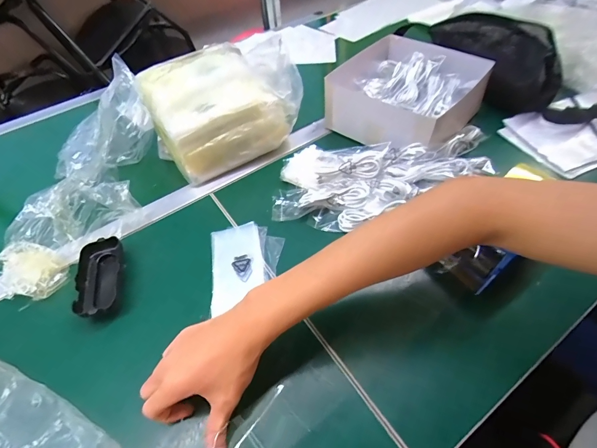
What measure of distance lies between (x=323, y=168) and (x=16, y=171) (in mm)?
1823

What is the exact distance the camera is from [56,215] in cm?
45.7

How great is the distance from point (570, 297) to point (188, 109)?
55.8cm

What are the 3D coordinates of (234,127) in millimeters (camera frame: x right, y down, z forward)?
(-99, -150, 516)

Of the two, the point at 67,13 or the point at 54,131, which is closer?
the point at 67,13

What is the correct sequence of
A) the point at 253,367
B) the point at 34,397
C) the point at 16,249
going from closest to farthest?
1. the point at 253,367
2. the point at 34,397
3. the point at 16,249

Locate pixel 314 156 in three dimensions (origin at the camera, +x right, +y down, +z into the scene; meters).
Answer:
(0.026, -0.110, 0.536)

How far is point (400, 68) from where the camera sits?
60.5 centimetres

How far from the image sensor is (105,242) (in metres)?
0.455

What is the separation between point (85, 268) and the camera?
1.422ft

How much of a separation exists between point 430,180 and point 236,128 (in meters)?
0.296

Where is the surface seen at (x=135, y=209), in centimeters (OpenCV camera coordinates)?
(-24.4, -2.2, 49.6)

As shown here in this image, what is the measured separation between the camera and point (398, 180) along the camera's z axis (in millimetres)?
467

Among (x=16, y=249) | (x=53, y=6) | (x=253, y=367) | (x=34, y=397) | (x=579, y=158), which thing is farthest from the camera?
(x=53, y=6)

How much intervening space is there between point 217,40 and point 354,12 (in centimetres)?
83.0

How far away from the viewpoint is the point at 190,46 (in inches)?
53.64

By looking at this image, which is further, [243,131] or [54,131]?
[54,131]

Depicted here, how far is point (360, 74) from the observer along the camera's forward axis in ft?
2.055

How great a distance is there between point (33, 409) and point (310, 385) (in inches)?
11.42

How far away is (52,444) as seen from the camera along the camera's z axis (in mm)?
324

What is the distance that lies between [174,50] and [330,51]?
3.032ft

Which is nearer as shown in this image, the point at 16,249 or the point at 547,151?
the point at 16,249

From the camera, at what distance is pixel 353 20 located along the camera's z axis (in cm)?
118.3
